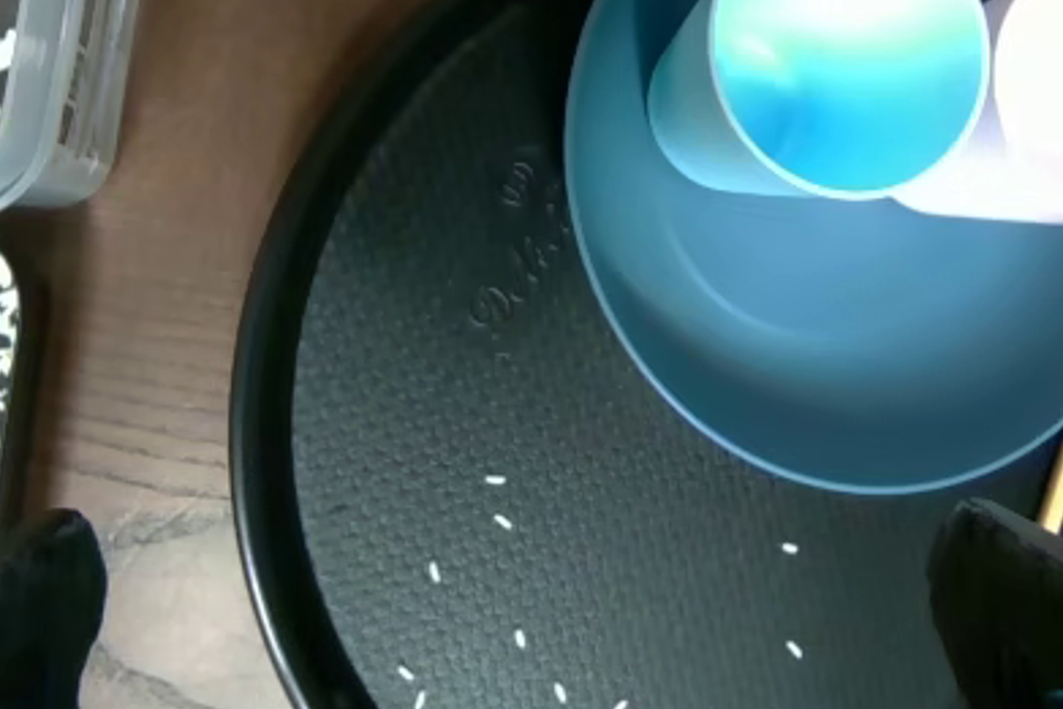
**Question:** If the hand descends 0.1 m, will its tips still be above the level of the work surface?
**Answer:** Yes

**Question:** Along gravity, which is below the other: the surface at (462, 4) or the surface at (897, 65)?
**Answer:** The surface at (462, 4)

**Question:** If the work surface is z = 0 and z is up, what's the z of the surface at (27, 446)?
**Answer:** 0.000 m

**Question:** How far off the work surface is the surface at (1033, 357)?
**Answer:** 0.034 m

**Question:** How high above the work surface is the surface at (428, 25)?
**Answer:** 0.018 m

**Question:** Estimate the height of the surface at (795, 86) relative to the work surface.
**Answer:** 0.040 m

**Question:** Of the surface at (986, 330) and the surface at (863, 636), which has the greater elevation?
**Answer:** The surface at (986, 330)

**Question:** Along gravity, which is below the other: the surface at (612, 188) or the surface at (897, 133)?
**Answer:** The surface at (612, 188)

